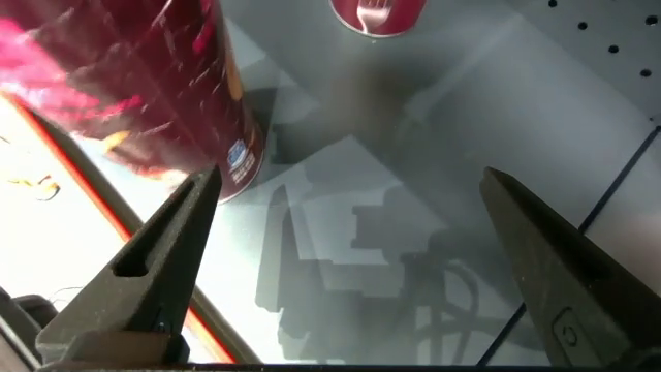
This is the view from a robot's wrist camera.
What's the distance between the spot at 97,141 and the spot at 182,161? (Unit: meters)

Close to 0.032 meters.

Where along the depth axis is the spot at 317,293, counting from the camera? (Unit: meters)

It's 0.186 meters away.

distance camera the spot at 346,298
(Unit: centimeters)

I'd estimate 18.7 centimeters.

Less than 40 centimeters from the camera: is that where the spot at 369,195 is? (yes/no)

Yes

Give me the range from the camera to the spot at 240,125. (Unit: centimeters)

About 15.0 centimeters.

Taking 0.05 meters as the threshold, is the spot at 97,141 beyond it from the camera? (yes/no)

Yes

